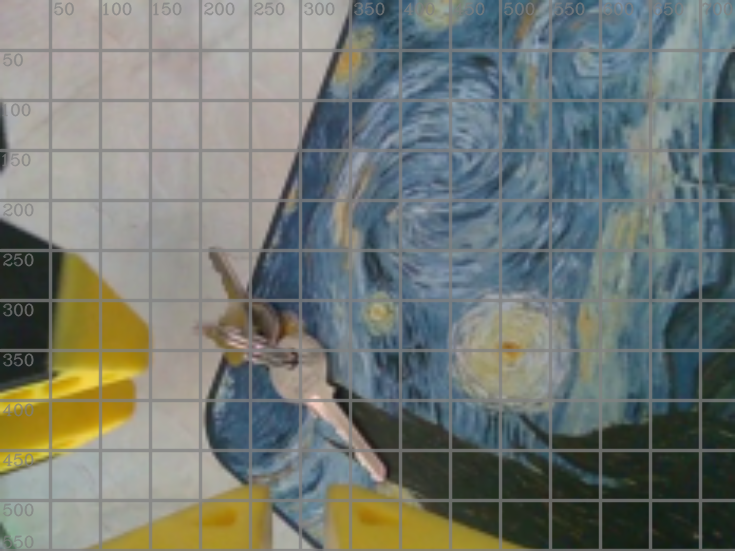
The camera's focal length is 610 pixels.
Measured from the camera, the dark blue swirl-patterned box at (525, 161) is five inches away.
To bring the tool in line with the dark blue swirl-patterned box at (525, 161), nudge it right.
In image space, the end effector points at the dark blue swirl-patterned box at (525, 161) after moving up.
